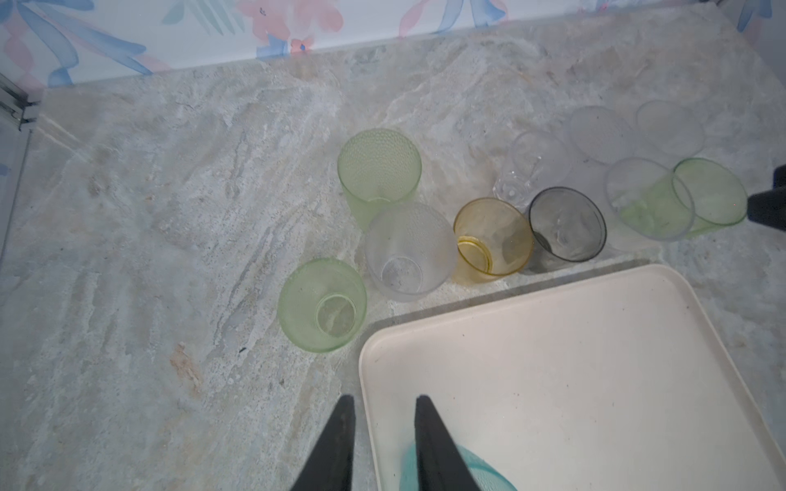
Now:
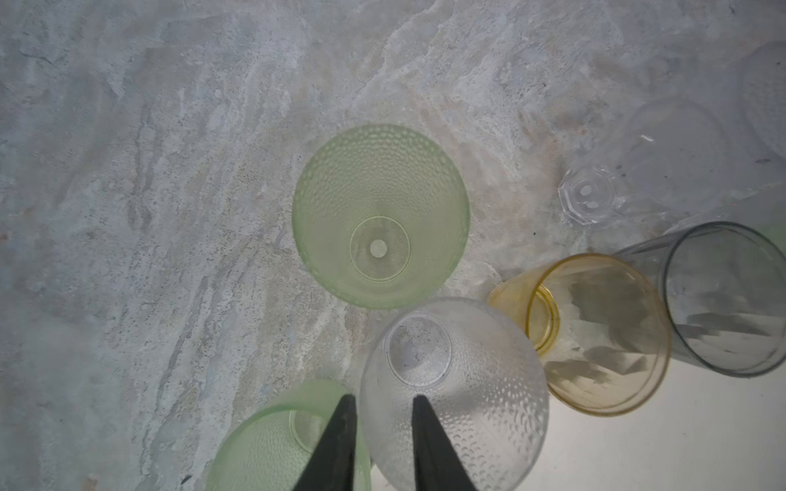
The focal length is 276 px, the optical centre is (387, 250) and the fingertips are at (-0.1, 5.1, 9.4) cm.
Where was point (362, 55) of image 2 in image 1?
[374, 111]
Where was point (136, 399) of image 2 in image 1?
[217, 297]
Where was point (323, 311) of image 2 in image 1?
[341, 251]
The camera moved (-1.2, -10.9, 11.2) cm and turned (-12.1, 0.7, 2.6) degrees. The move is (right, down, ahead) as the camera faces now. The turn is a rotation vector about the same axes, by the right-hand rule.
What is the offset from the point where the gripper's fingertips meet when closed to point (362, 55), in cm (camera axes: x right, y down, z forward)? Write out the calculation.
Same point in image 1: (374, 111)
Lens distortion: small, but non-square pixels can throw off triangulation
Depth: about 23.8 cm
Right of the camera: about -2.1 cm
Down from the camera: about -15.8 cm
Offset = (right, down, depth) - fingertips = (-2.1, -15.8, 23.8) - (-0.1, 5.1, 9.4) = (-2.0, -20.9, 14.4) cm
Between the fingers? no
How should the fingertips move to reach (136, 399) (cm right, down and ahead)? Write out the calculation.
Same point in image 1: (217, 297)
Lens distortion: small
With the camera's turn undone = (217, 297) rotated by (12.1, -0.7, -2.6) degrees = (216, 246)
Parallax in y = 246 - 399 = -153 px
Pixels from centre = 246 - 250 = -4 px
Depth = (focal length * move down - pixels from centre * move ahead) / parallax = (276 * (-10.9) - (-4) * 11.2) / (-153) = (-3008.4 - (-44.8)) / (-153) = -2963.6 / (-153) = 19.4 cm
Right of the camera: about -17.6 cm
Down from the camera: about 9.7 cm
Offset = (right, down, depth) - fingertips = (-17.6, 9.7, 19.4) - (-0.1, 5.1, 9.4) = (-17.5, 4.6, 10.0) cm
Between the fingers? no
